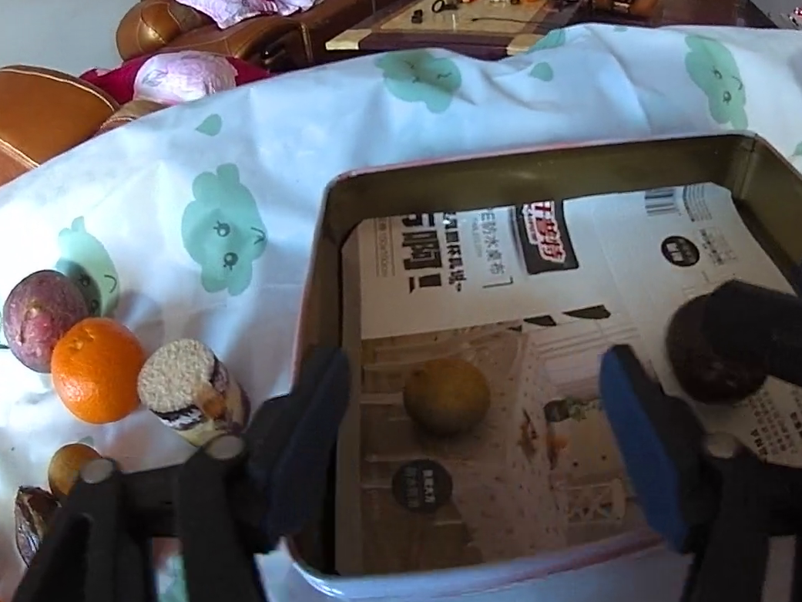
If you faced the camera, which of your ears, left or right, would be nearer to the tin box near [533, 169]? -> left
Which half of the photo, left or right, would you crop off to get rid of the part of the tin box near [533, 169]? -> right
